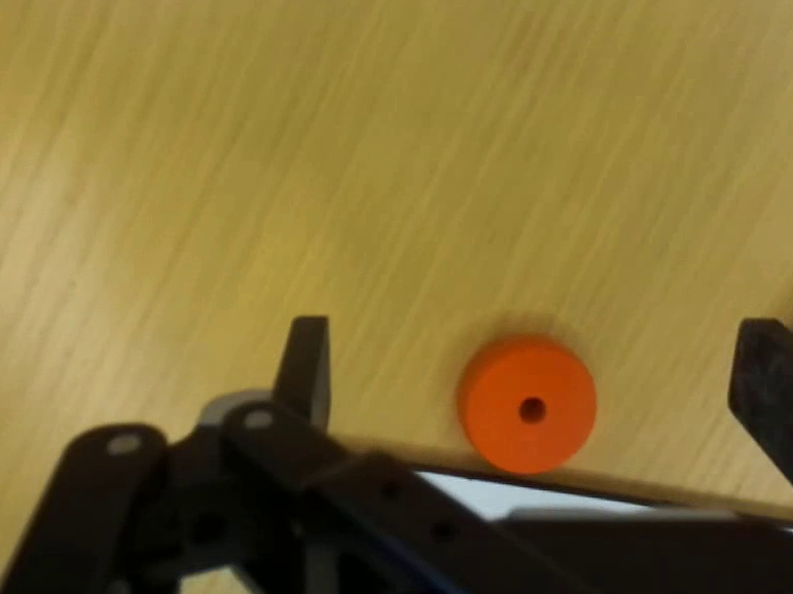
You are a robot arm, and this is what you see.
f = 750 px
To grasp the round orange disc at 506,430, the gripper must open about 3.7 cm.
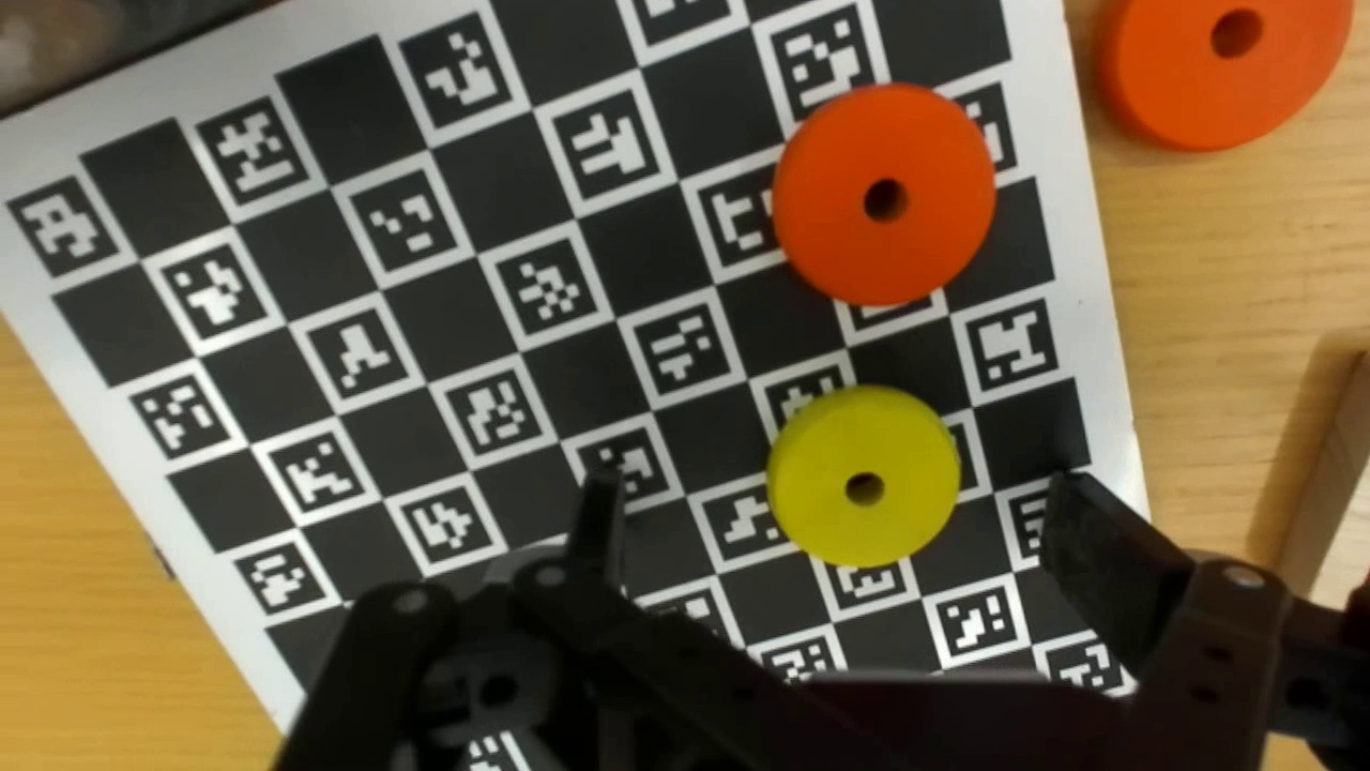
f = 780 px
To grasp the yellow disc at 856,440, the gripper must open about 3.7 cm.
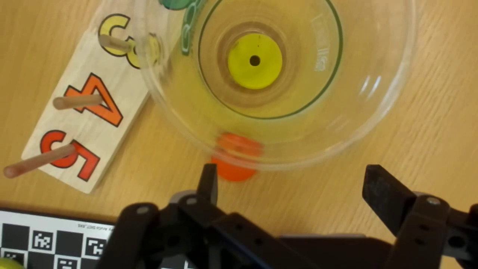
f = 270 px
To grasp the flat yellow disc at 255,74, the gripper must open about 3.7 cm.
